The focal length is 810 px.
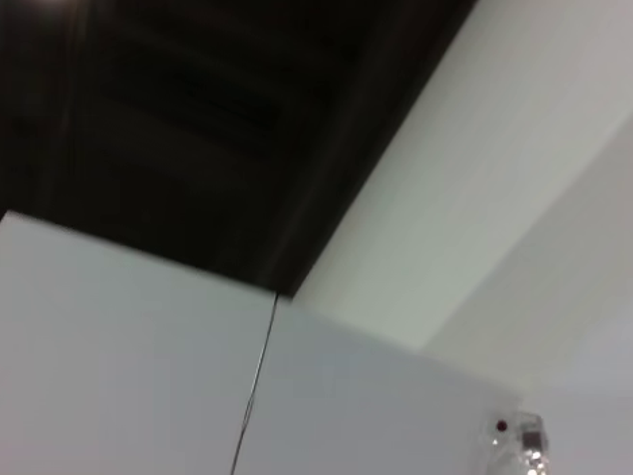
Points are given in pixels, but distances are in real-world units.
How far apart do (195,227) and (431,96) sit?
6.920 feet

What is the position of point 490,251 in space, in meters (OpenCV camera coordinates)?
(0.430, 0.035, 2.046)

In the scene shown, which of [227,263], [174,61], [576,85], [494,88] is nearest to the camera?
[576,85]

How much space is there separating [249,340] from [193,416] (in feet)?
0.403

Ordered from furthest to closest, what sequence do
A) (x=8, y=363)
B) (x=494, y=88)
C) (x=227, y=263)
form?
1. (x=227, y=263)
2. (x=494, y=88)
3. (x=8, y=363)

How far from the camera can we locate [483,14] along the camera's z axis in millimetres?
2882

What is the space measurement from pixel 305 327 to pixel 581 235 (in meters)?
0.771

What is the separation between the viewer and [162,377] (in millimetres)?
947

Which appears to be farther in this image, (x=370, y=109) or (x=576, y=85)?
(x=370, y=109)

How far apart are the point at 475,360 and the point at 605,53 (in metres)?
0.733

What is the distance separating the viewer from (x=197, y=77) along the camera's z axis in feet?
13.221

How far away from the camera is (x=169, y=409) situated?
929 millimetres

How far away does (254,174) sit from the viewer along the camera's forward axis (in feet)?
14.822

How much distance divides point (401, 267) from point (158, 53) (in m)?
1.852

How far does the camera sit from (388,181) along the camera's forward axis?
3549 mm

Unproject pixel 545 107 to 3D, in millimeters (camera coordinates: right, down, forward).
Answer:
(559, -318, 2041)

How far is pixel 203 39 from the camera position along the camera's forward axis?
12.684ft

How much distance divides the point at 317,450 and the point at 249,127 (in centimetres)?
339.2

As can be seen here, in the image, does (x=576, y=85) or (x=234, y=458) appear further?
(x=576, y=85)

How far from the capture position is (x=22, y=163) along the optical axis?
4.637 metres

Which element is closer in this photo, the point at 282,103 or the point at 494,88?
the point at 494,88

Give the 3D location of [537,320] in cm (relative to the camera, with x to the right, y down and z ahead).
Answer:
(43.8, 16.5, 164.7)

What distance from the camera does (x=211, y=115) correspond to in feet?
13.786
